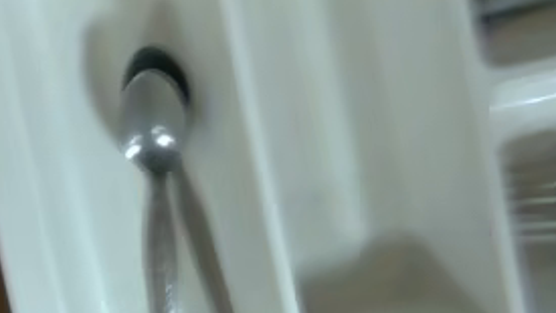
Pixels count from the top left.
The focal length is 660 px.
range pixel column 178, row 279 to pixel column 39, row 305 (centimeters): 7
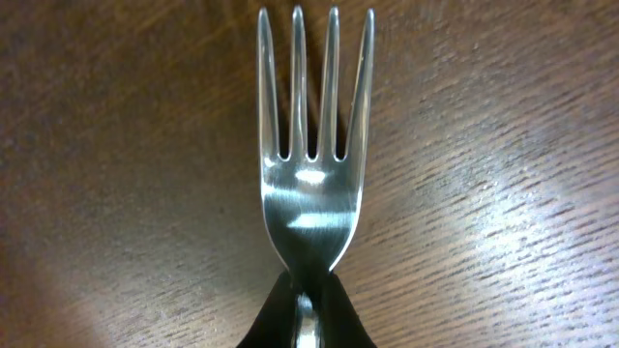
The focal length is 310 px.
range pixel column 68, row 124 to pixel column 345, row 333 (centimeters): 8
